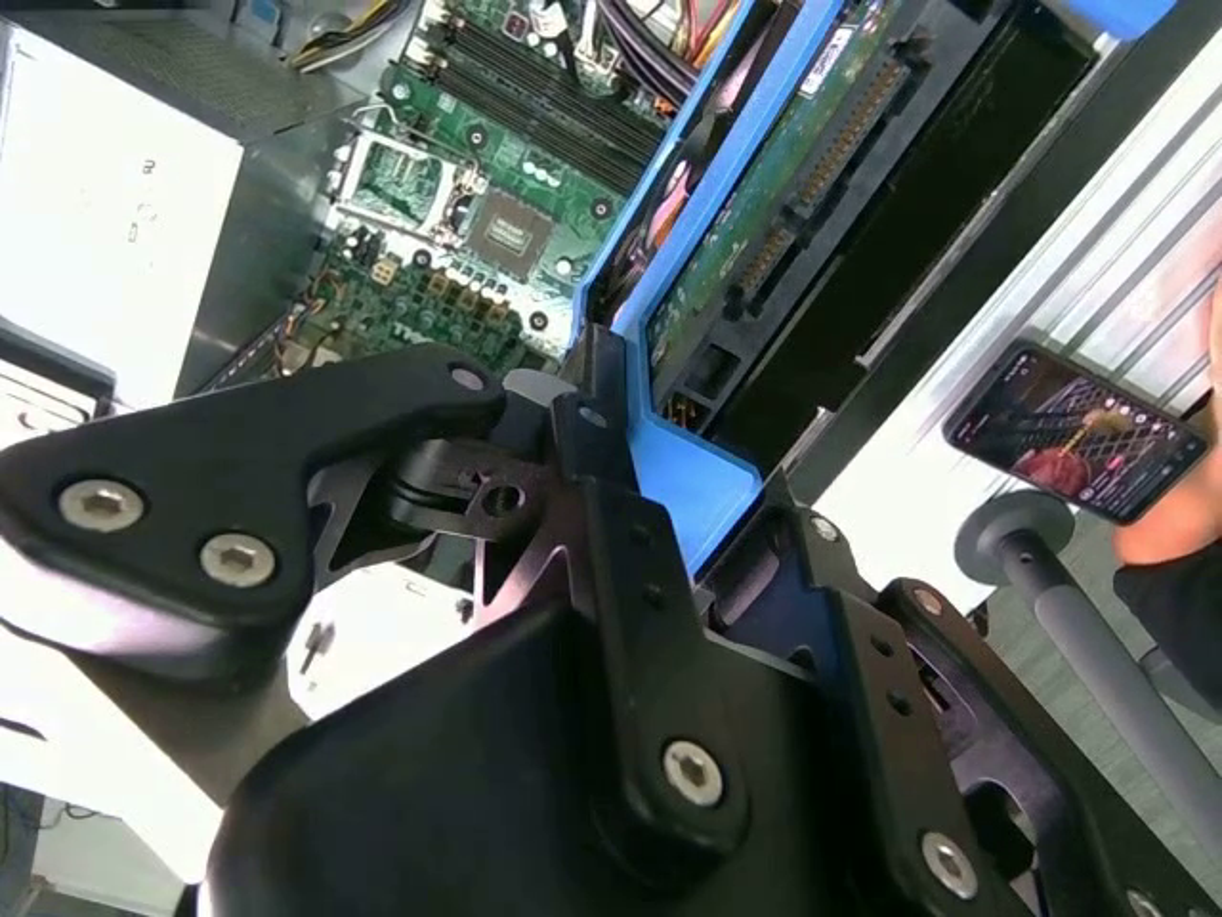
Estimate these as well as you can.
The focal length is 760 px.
Operator: is the phone over 20 centimetres wide
Write 1 for yes and 0 for no.
Robot: 0
Operator: Measure the motherboard @ (480,213) to the phone @ (1074,430), straight line. No need to be exact.
Robot: Around 39 centimetres
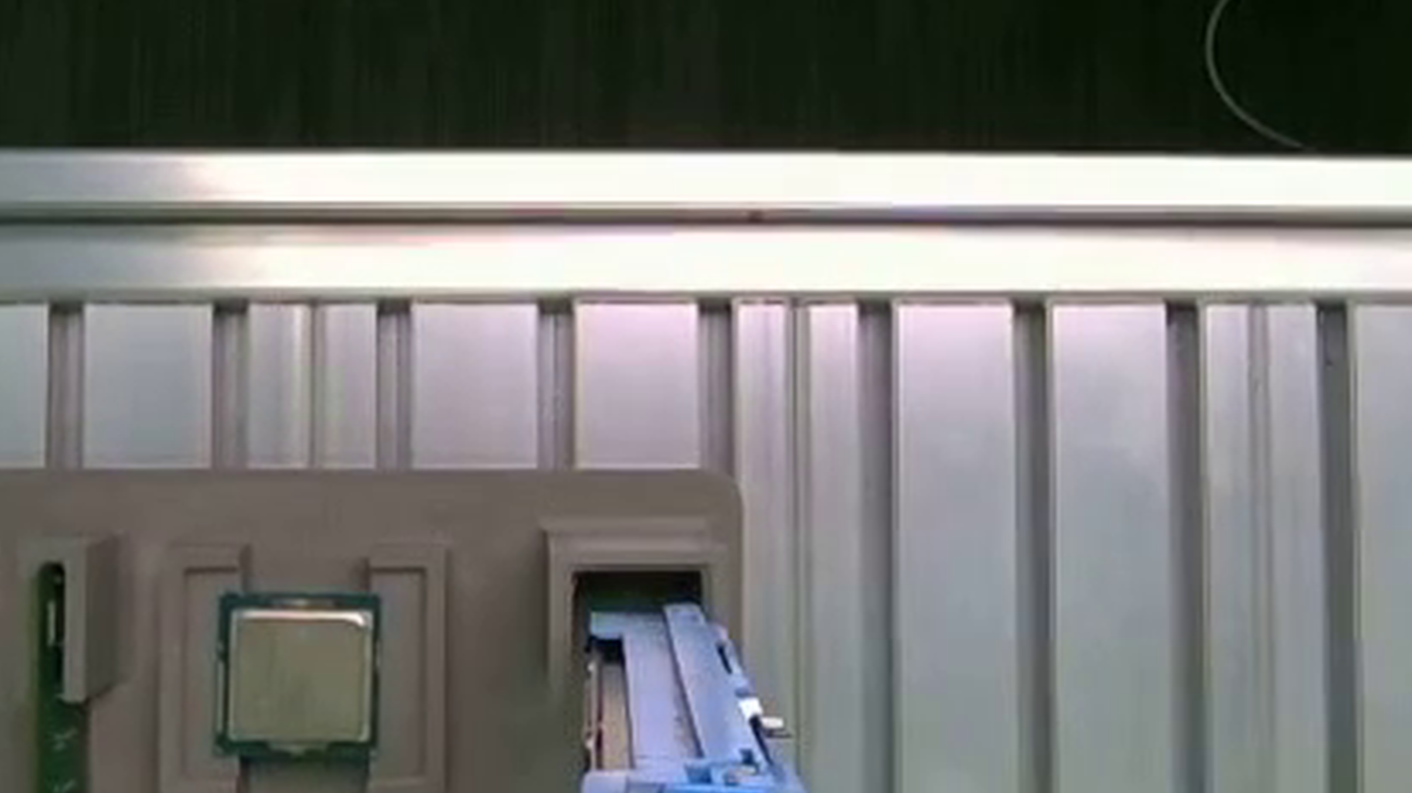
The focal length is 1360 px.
Operator: is the processor chip over 8 centimetres wide
Write 1 for yes and 0 for no.
Robot: 0
